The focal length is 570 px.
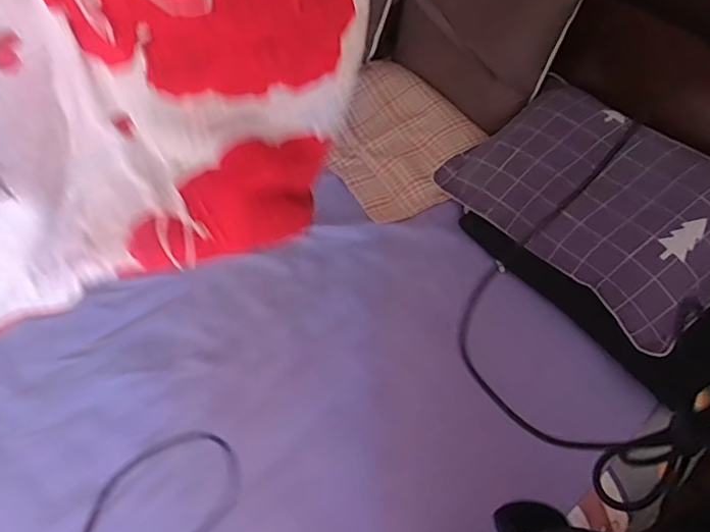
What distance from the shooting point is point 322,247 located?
111.3 centimetres

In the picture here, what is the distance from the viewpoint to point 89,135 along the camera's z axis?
0.81 m

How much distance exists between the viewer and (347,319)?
1.05m

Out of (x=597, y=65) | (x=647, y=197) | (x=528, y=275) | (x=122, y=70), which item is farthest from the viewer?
(x=597, y=65)

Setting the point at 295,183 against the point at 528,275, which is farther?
the point at 528,275

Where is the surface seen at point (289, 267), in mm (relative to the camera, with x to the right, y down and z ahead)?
(-121, 3, 1112)

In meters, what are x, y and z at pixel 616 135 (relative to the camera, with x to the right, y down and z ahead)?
(0.489, -0.245, 1.022)

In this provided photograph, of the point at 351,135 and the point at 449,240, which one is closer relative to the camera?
the point at 449,240

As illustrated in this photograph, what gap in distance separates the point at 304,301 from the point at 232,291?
5.60 inches

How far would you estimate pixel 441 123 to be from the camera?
4.130 feet

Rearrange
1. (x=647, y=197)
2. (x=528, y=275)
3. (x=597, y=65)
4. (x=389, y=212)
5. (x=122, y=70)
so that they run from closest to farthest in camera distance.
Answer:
(x=122, y=70), (x=647, y=197), (x=528, y=275), (x=389, y=212), (x=597, y=65)

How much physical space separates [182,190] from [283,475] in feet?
1.41

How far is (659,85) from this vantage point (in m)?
1.18

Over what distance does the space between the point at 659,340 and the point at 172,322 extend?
85.7 centimetres

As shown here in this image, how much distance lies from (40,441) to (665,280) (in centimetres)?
104.4

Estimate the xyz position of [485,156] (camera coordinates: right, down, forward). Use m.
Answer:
(0.269, -0.225, 1.154)

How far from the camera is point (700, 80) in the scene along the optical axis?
1.06 m

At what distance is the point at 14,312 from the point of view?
2.677 ft

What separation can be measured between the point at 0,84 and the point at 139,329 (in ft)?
1.58

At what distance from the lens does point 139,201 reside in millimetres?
820

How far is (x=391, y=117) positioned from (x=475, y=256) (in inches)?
15.92

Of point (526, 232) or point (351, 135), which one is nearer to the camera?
point (526, 232)

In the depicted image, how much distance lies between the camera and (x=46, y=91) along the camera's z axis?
76.3 centimetres
